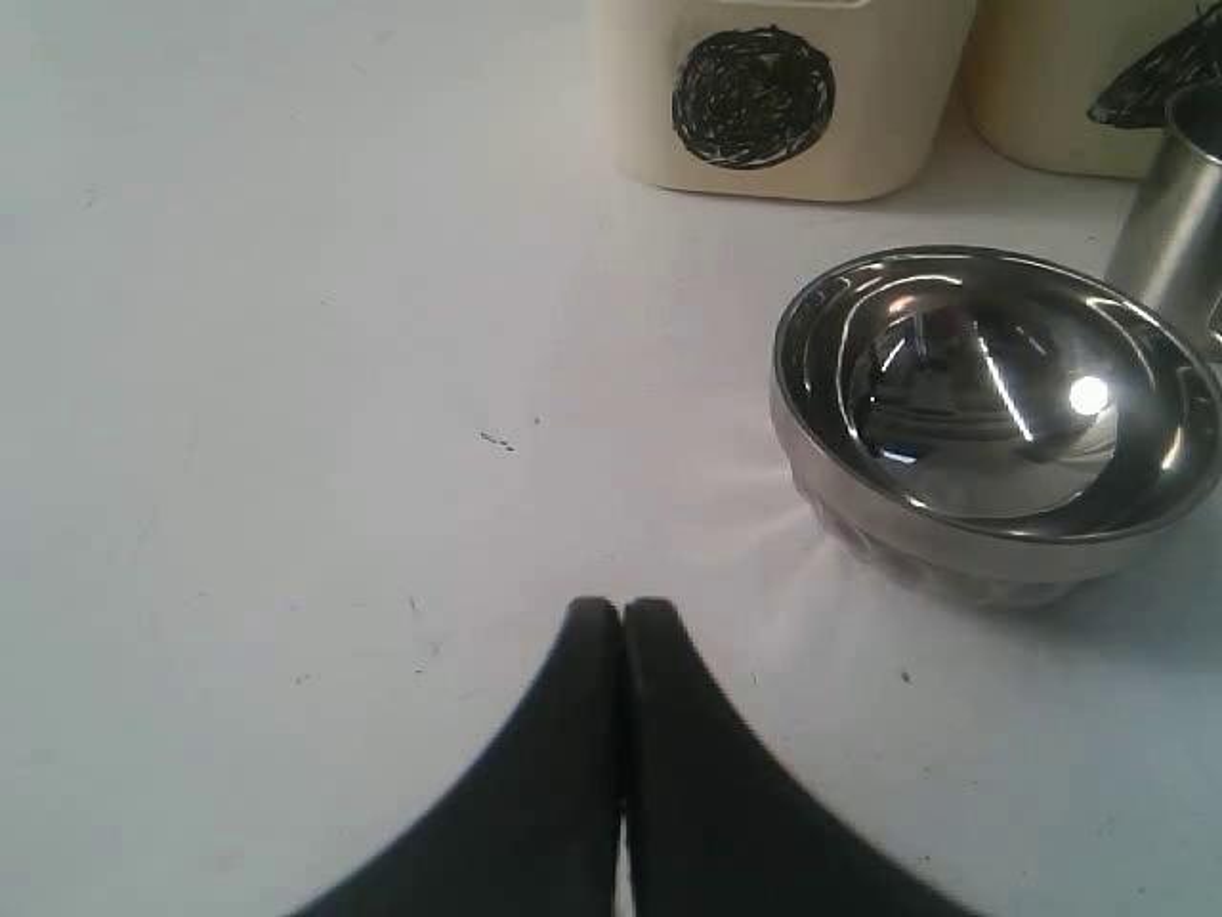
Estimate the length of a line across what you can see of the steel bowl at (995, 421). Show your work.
Real span: about 11.5 cm
Opposite edges: (790, 303), (1182, 518)
Span in the image = sqrt((1182 - 790)^2 + (518 - 303)^2) = 447 px
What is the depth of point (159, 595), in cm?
28.4
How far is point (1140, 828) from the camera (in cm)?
22.9
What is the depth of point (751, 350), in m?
0.360
